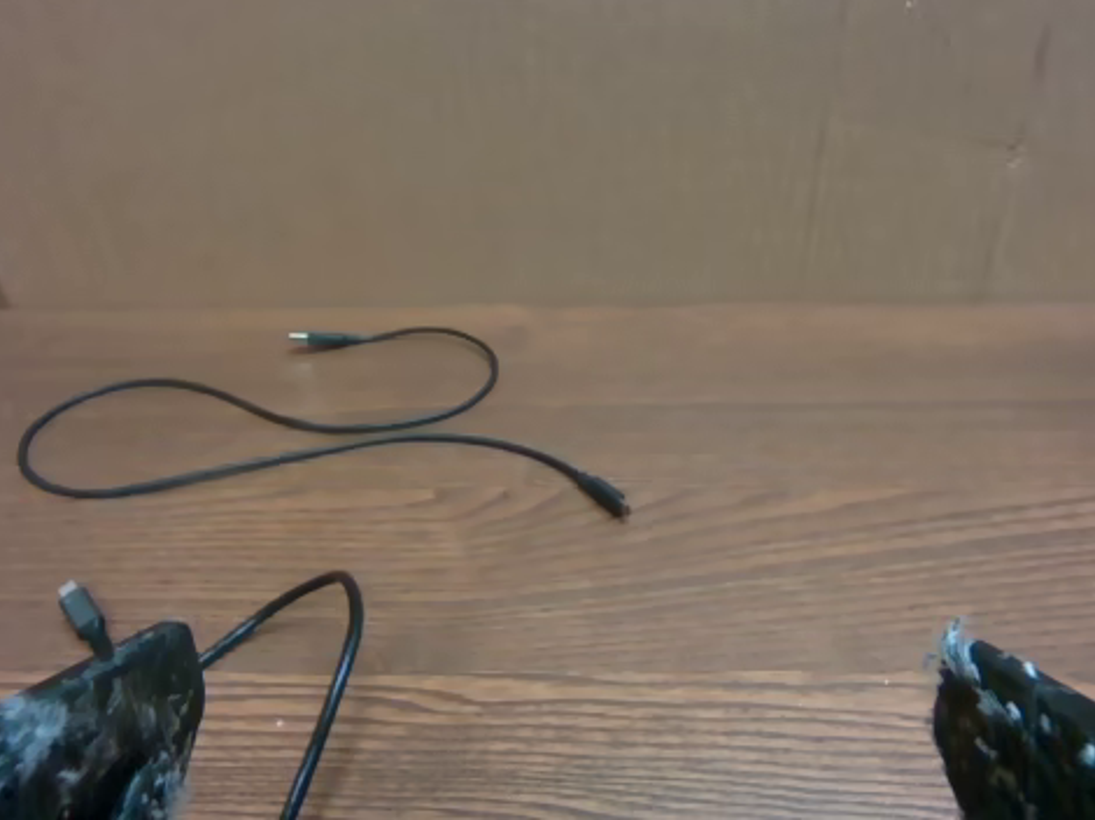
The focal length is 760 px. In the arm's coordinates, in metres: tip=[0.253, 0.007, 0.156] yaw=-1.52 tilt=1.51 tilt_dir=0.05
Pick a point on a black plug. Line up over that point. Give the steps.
Black plug: pixel (82, 611)
Spot straight below the gripper: below the picture
Error right in the picture ≈ -0.213 m
Error up in the picture ≈ 0.167 m
Picture right, in the arm's axes = (cos(yaw), sin(yaw)) = (cos(-1.52), sin(-1.52)) = (0.051, -0.999)
Picture up, in the arm's axes = (-sin(yaw), cos(yaw)) = (0.999, 0.051)
Move = error right * picture right + error up * picture up = -0.213 * (0.051, -0.999) + 0.167 * (0.999, 0.051) = (0.156, 0.221) m
Target = tip + move = (0.253, 0.007) + (0.156, 0.221) = (0.409, 0.228) m
Distance to move = sqrt(0.156^2 + 0.221^2) = 0.271 m
Lined up to begin with (within 0.02 m)? 0.271 >= 0.02, so no
